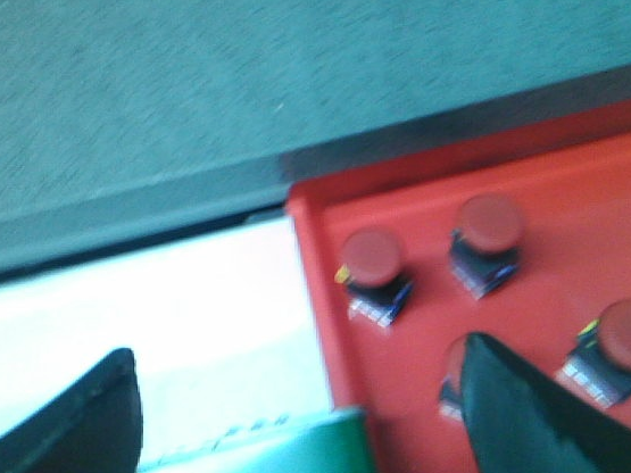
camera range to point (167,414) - 38.0 centimetres
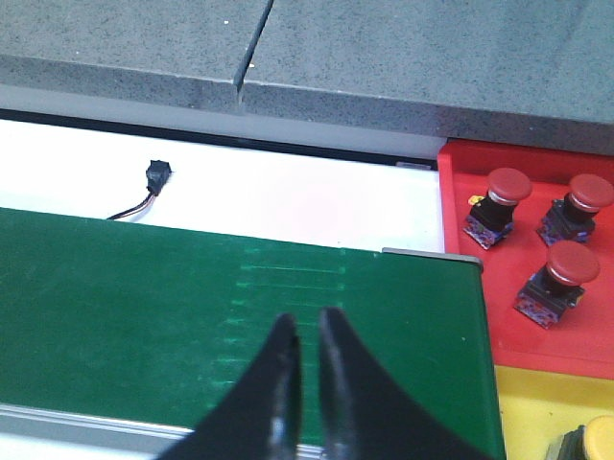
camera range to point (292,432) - 9.5 centimetres
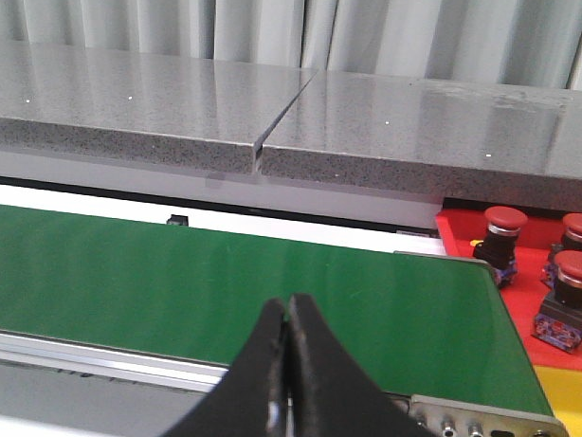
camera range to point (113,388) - 27.7 centimetres
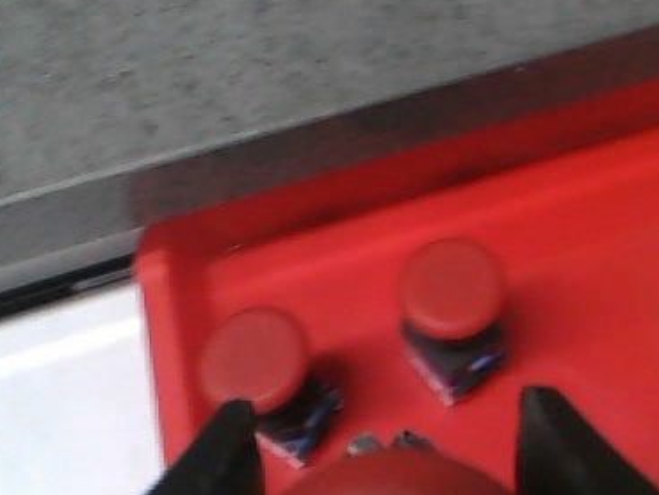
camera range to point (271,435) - 33.4 centimetres
